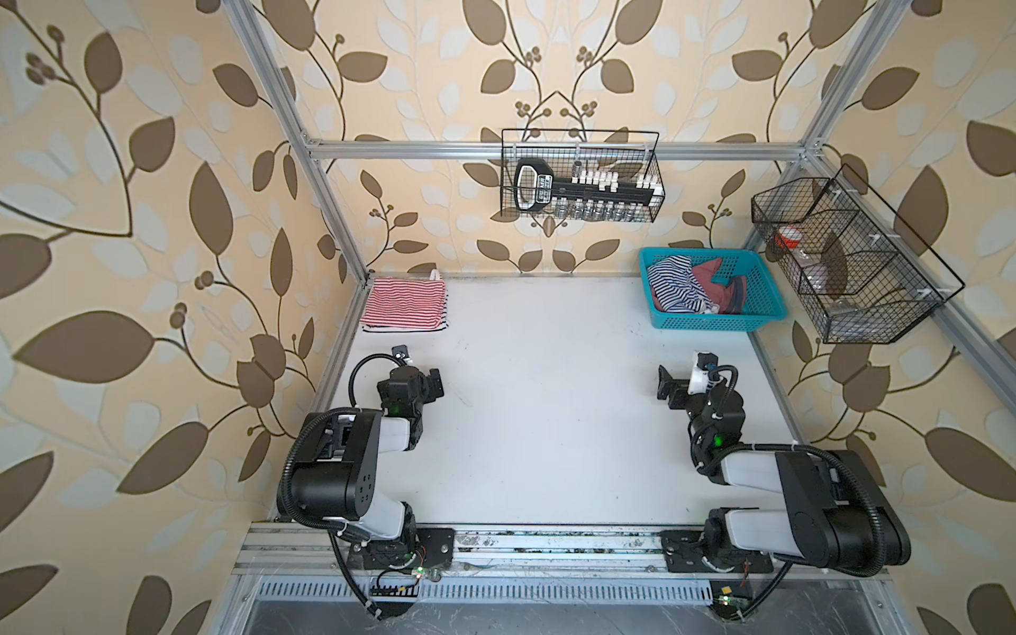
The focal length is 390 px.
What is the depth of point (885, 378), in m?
0.74
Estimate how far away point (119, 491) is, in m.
0.53
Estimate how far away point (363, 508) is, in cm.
46.7
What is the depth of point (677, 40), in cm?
77.5
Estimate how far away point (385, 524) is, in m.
0.60
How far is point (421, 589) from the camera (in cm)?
71.8
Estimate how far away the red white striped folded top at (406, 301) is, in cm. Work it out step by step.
True span ~ 23.3 cm
Edges: (365, 304), (447, 298)
Span in the image = sqrt((447 - 365)**2 + (304 - 298)**2) = 82 px
Depth = focal length * true span / span in the image = 390 * 23.3 / 82 = 110.8 cm
